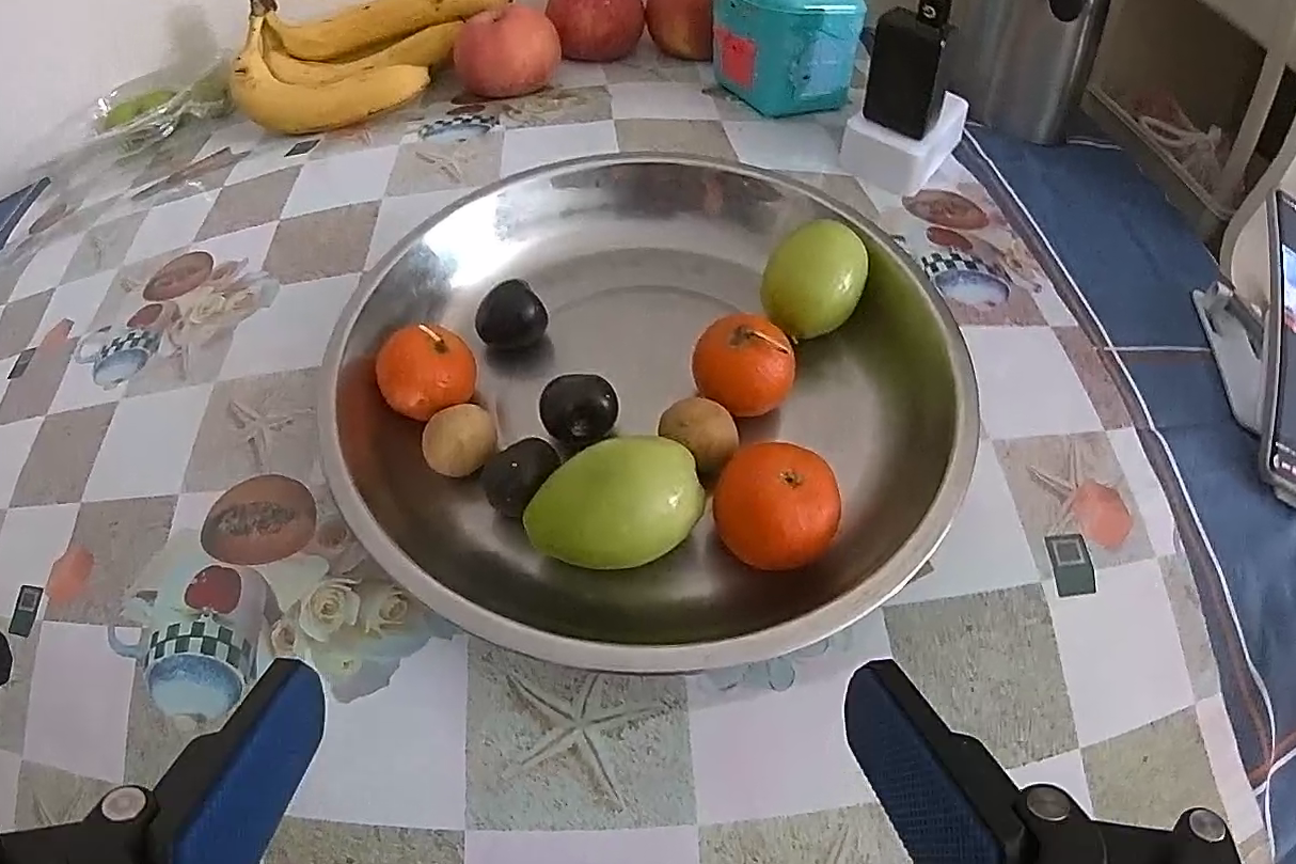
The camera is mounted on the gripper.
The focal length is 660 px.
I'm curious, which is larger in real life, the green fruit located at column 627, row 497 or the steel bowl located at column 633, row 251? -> the steel bowl
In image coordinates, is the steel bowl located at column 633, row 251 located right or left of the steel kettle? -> left
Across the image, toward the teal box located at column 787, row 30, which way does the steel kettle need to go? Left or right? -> left
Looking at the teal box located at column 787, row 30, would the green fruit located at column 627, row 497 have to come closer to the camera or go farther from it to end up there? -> farther
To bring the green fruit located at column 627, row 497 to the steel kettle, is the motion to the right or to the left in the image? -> right
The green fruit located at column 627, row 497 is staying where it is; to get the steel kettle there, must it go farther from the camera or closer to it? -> closer
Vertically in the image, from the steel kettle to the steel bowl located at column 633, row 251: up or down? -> down
